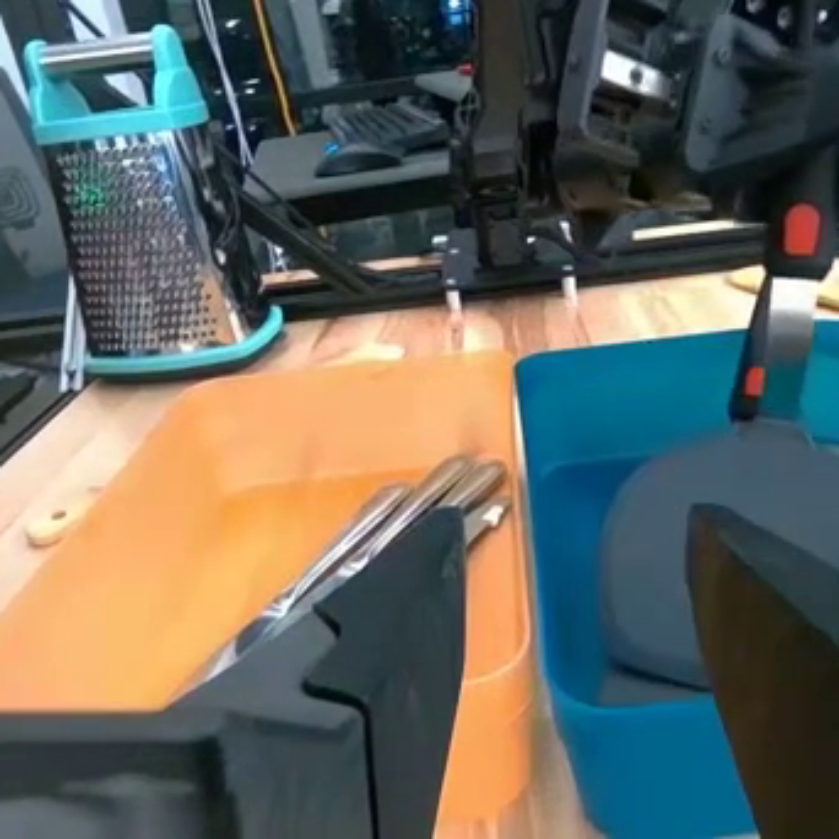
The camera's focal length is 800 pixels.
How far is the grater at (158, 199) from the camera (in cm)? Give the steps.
Real span ≈ 13.5 cm
Edges: (61, 219), (235, 185)
Apparent span = √((235 − 61)² + (219 − 185)²) = 177 px
Distance from the camera = focal length × real span ÷ apparent span = 800 × 13.5 ÷ 177 = 61.0 cm
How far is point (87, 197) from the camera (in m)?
0.609
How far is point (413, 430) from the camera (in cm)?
44.7
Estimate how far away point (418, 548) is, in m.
0.092
